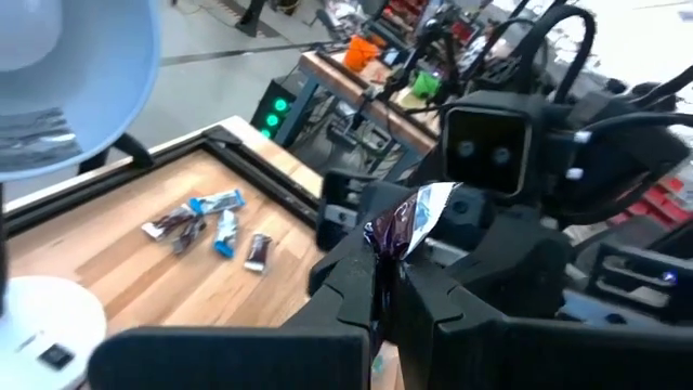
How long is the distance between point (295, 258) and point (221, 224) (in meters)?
0.136

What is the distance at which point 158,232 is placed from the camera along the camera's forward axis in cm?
48.4

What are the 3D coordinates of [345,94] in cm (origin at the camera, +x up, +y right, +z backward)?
(49.0, -1.4, -166.4)

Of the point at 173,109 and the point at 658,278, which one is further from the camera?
the point at 173,109

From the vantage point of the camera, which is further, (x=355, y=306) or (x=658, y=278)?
(x=658, y=278)

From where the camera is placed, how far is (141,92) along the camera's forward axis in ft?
0.622

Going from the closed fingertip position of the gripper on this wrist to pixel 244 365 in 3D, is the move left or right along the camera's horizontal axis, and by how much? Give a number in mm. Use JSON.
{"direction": "left", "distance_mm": 21}

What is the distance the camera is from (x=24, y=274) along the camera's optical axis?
0.365 meters

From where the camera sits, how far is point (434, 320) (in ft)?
0.201

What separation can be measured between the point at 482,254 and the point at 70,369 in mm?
364

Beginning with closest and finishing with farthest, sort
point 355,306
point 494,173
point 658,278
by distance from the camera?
point 355,306 < point 658,278 < point 494,173

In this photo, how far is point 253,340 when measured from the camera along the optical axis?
3.5 cm

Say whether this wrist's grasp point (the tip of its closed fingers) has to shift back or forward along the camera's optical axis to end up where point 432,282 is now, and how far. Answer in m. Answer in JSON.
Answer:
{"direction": "back", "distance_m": 0.033}

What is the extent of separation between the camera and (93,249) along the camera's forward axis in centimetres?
42.4

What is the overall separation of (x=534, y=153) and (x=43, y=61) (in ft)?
0.830

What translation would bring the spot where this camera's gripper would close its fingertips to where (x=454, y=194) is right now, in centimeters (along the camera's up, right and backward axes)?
(2.1, 4.4, -7.1)

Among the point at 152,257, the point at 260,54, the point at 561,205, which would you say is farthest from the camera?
the point at 260,54

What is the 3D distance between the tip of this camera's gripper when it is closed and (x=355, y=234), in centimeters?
4.7

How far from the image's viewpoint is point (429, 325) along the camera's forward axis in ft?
0.205

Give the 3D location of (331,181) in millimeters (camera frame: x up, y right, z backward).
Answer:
(11, -11, -232)

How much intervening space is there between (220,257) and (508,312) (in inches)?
18.09

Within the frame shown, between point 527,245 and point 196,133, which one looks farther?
point 196,133

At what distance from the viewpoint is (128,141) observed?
1.725 feet

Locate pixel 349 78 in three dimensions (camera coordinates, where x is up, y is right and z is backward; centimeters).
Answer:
(60.6, 0.1, -177.8)

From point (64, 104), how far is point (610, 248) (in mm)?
279

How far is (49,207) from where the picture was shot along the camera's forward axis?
16.45 inches

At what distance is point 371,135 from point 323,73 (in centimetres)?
121.2
